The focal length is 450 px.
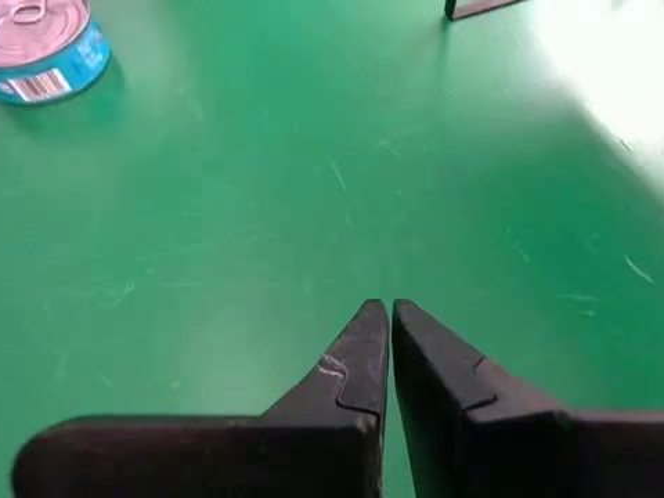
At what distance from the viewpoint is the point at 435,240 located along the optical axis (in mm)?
245

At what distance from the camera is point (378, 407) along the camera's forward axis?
62 mm

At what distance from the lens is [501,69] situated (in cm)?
30.9

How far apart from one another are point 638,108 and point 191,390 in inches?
12.69

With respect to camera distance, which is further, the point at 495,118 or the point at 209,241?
the point at 495,118

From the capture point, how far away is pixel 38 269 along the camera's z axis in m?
0.243

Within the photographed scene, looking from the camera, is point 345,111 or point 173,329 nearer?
point 173,329

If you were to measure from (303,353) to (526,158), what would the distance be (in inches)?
7.00

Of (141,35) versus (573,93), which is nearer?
(573,93)

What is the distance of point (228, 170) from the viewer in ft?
0.890

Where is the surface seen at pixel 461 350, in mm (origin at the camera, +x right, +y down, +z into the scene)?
(22, 17, 76)

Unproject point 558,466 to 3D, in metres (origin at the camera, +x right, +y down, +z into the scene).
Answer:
(0.019, 0.019, 0.037)

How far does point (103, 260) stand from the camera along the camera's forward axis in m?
0.244

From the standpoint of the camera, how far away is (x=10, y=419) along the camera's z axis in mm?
207

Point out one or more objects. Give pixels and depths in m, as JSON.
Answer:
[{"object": "bluish paper label", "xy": [42, 83], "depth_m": 0.287}]

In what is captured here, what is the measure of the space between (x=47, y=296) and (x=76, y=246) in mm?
30

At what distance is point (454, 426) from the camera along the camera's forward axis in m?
0.062

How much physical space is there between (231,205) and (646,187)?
245 mm
